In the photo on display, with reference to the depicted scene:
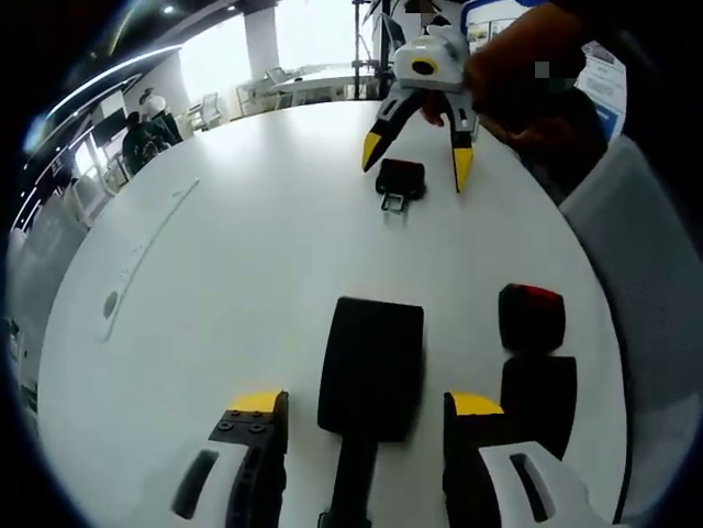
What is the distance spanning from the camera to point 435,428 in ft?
0.376

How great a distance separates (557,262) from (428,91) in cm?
24.3

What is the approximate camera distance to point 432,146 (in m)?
0.315

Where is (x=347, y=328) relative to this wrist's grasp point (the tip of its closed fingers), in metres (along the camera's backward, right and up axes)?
(-0.007, -0.012, 0.034)

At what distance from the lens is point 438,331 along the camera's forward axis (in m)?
0.150

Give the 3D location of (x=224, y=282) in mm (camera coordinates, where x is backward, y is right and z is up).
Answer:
(-177, -120, 0)

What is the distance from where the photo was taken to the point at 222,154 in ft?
1.147

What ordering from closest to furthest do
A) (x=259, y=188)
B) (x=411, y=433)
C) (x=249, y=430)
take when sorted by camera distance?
(x=249, y=430), (x=411, y=433), (x=259, y=188)

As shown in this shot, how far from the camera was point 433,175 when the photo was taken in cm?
26.1

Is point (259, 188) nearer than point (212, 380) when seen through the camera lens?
No

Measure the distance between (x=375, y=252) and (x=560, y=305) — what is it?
0.155 m

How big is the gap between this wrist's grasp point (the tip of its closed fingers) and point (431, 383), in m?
0.042

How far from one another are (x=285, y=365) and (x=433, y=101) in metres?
0.324

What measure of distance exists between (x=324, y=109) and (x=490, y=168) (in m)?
0.441

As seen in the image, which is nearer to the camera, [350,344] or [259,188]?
[350,344]

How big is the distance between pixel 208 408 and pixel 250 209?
205 millimetres

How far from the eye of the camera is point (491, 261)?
0.603ft

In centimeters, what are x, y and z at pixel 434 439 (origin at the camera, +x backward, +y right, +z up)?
(-11.1, 4.2, -9.3)

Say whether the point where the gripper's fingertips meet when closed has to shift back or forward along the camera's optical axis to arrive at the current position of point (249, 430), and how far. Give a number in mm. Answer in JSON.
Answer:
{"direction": "back", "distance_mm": 46}

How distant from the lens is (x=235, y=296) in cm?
16.9

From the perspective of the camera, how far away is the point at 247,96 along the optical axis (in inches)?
101.60

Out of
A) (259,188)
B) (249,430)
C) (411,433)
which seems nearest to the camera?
(249,430)

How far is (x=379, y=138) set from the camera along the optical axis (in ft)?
0.746

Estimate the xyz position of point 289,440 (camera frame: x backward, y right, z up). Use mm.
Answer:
(-111, -44, -95)

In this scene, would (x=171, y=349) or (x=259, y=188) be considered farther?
(x=259, y=188)

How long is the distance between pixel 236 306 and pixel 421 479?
0.177 meters

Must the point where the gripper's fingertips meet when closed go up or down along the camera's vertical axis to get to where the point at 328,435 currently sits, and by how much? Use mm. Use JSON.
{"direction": "down", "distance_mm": 31}
